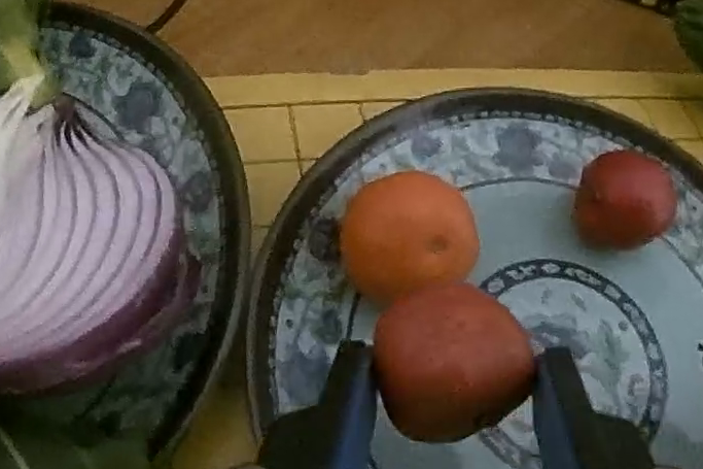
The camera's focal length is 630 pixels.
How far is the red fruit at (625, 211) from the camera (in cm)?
19.1
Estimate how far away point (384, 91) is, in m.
0.217
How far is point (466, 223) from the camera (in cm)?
15.7
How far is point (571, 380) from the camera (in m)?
0.105
